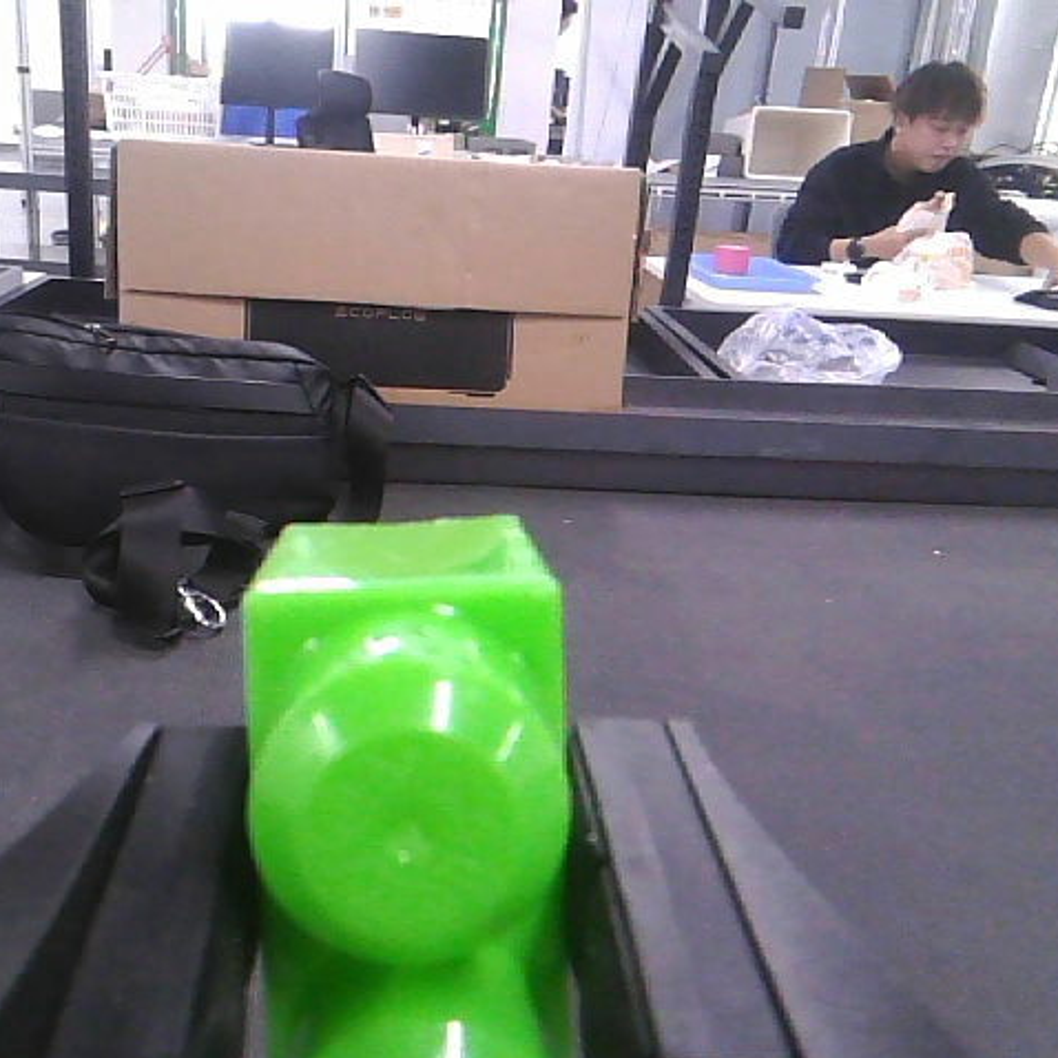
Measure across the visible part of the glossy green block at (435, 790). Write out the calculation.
Real size ≈ 2.6 cm
Endpoints: (246, 795), (571, 788)
Size in the image = √((571 − 246)² + (795 − 788)²) = 325 px
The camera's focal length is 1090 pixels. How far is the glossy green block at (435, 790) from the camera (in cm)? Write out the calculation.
Depth = focal length × real size / size in the image = 1090 × 2.6 / 325 = 8.7 cm
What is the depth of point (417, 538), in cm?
10.8
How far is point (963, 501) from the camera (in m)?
1.013
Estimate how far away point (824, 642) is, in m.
0.752
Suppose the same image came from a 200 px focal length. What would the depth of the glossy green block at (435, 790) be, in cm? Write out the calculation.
Depth = focal length × real size / size in the image = 200 × 2.6 / 325 = 1.6 cm
